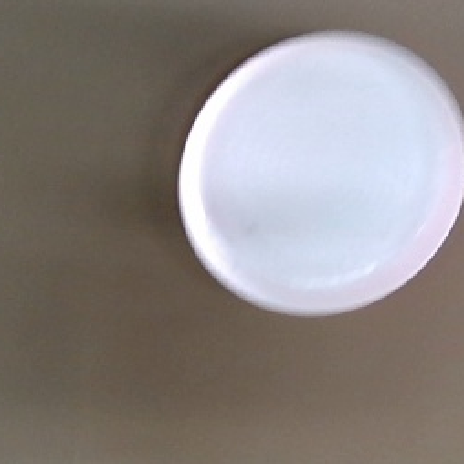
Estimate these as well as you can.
Query: Need depth of the plate @ (x=326, y=158) from the camera. Use m. No need to be exact.
Result: 0.46 m
Query: Is the plate @ (x=326, y=158)'s width bigger than 0.4 m? Write 1 for yes and 0 for no.
Result: 0
